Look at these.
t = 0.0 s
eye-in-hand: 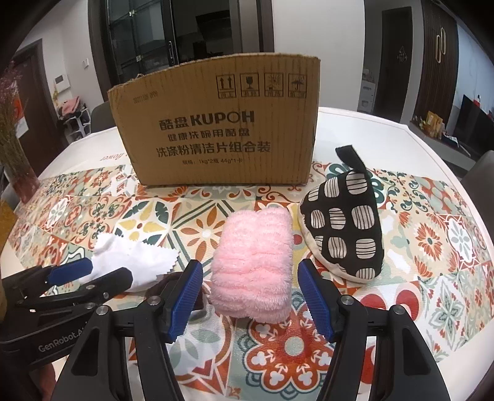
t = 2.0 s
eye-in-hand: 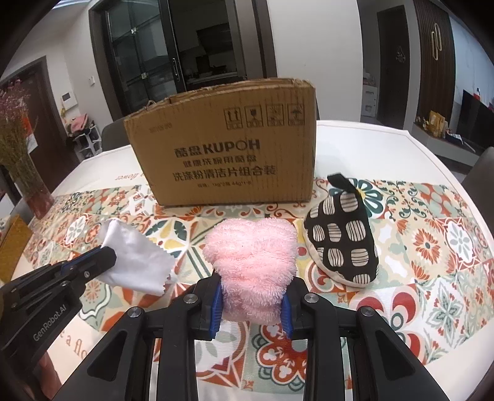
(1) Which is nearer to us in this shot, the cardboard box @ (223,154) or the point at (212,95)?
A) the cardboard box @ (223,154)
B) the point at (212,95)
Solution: B
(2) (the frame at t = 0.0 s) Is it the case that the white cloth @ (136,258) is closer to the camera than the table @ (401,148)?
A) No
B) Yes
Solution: B
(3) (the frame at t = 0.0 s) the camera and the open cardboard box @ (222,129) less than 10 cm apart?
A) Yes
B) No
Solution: B
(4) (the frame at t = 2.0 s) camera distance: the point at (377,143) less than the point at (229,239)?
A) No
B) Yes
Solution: A
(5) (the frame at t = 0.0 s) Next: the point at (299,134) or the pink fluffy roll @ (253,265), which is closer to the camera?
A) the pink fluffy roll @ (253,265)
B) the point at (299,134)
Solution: A
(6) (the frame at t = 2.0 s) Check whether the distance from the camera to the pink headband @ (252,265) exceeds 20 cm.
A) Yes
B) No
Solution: B
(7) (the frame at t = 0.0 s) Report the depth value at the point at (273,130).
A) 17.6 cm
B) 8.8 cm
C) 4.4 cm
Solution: A
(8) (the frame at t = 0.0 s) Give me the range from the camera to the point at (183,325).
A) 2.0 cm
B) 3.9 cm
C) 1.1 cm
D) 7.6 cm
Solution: D
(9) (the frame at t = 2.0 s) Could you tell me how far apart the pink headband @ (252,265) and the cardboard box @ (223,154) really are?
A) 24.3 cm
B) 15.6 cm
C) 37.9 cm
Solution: B
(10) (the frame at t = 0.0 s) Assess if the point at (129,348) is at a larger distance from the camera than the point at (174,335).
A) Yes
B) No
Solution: A
